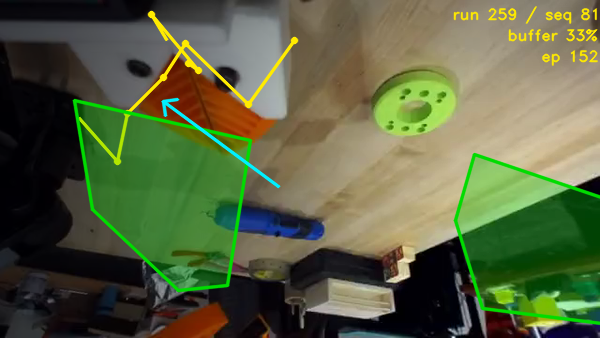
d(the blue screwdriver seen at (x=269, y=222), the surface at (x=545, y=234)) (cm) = 292
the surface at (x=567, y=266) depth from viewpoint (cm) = 118
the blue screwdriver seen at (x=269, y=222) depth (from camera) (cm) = 61
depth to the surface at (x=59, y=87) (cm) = 39
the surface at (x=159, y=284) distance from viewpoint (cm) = 152
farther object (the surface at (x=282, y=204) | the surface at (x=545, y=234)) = surface at (x=545, y=234)
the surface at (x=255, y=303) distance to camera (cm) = 168
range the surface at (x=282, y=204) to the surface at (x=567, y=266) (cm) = 115
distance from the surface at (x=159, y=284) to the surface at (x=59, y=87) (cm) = 134
